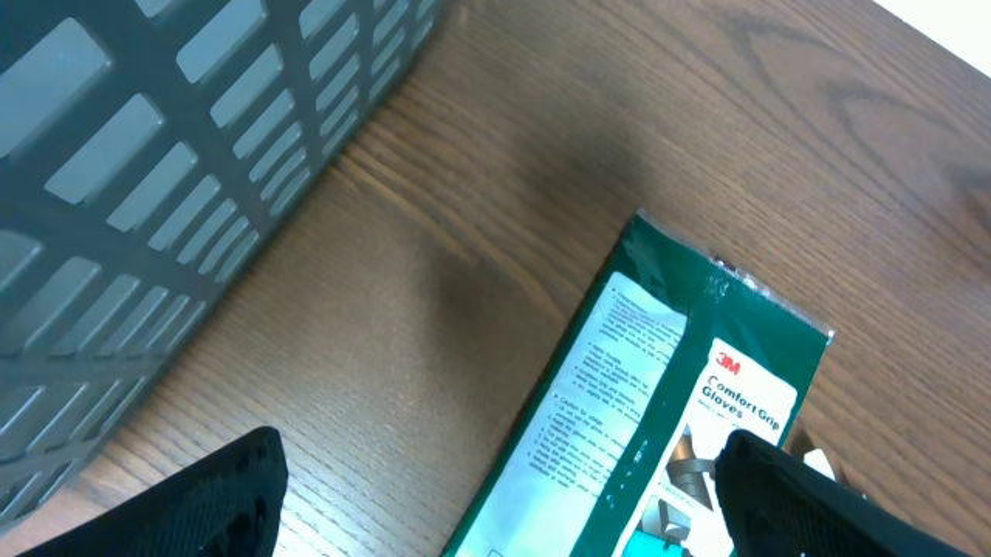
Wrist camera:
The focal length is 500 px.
Q: Where do I need to move, side to side and up and down, to be pointing at the grey basket at 183,102 in centimeters? No need to be exact. Tell me briefly.
A: Jog 7 centimeters to the left and 6 centimeters up.
Q: Measure the gap from the fingertips to the package at 686,358. Measure in centimeters. No need to be exact. Tell me briefly.
A: 21 centimeters from the fingertips.
Q: What is the forward (approach-axis) distance from the jaw tips to the grey basket at 183,102 in centimeters? No need to be exact. Tell me briefly.
A: 5 centimeters or so.
